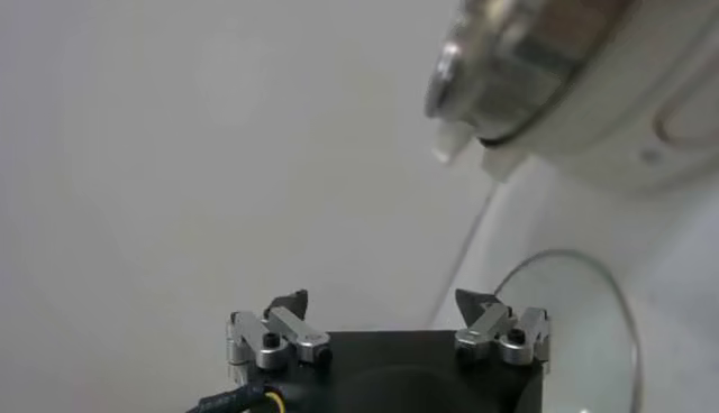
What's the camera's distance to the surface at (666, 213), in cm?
about 32.1cm

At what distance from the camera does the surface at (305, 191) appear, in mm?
about 706mm

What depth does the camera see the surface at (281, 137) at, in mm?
about 688mm

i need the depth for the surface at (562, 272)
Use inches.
about 16.7in

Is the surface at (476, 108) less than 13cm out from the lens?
no

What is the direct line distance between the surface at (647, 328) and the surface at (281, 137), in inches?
about 23.4in

